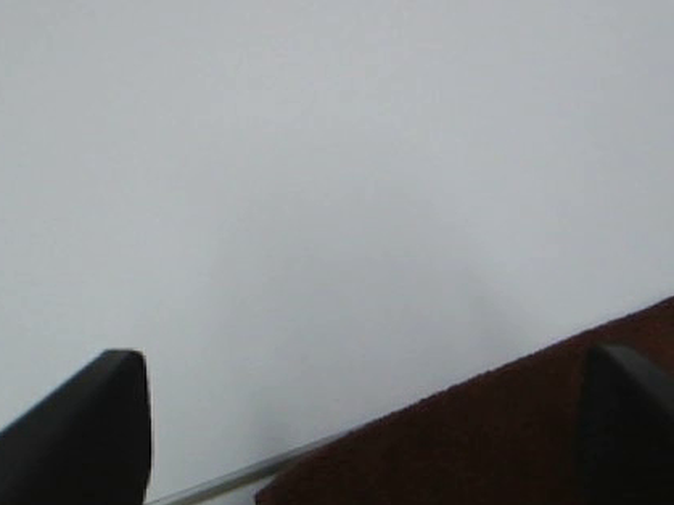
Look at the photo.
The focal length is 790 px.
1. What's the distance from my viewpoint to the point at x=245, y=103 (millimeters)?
~310 millimeters.
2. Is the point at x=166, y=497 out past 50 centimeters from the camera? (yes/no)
No.
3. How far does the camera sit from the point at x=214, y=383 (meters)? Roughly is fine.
~0.24 meters.
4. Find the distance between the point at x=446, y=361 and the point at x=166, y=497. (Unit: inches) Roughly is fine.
~3 inches.
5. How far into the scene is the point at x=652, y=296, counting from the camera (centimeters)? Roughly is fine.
~24 centimeters.
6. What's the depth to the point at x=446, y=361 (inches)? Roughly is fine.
~9 inches.
